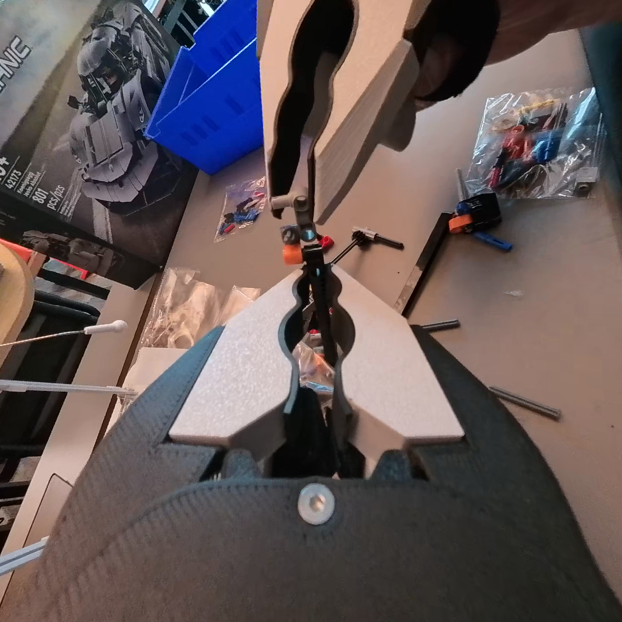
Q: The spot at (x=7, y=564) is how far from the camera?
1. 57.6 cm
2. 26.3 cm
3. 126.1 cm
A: 2
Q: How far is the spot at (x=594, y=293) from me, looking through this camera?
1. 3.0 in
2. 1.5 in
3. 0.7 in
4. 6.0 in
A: 4
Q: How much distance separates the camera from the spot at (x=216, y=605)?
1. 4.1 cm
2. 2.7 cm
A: 1
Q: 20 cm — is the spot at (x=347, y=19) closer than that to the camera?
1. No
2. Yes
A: 2
